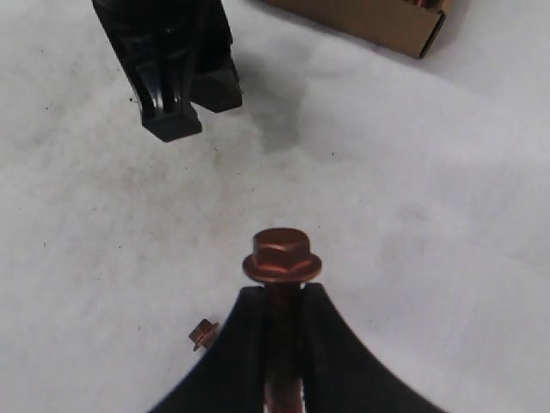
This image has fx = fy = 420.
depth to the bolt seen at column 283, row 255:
0.10 m
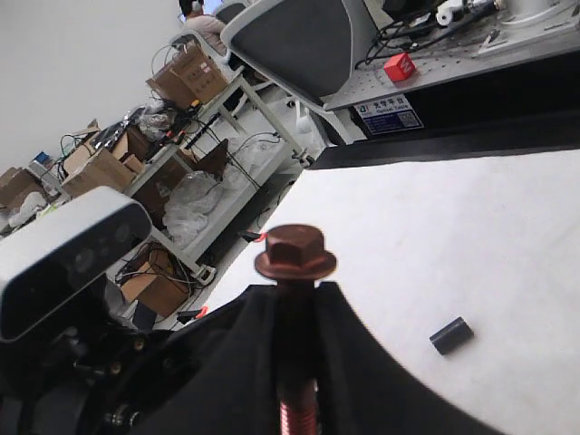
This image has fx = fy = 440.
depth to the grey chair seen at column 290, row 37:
1.16 m
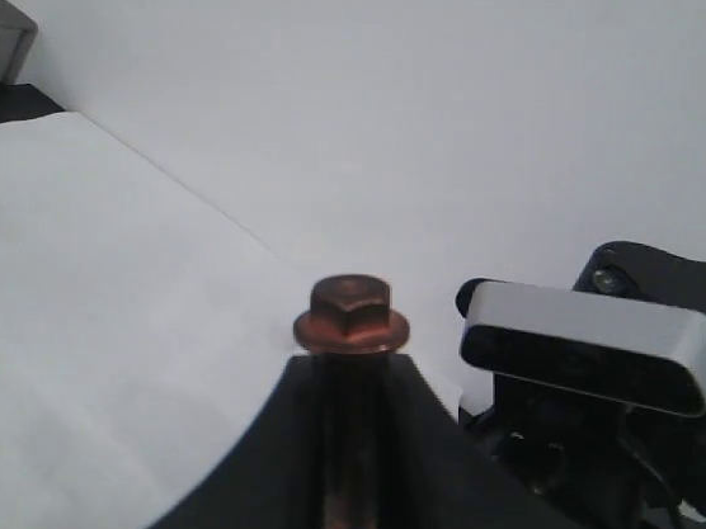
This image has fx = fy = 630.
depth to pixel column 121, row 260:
0.58 m
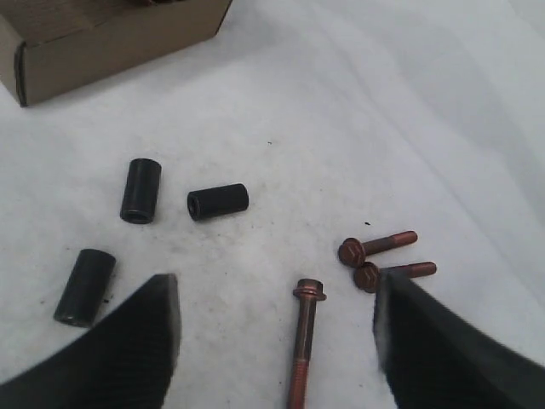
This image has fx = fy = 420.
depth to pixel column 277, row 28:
0.36 m
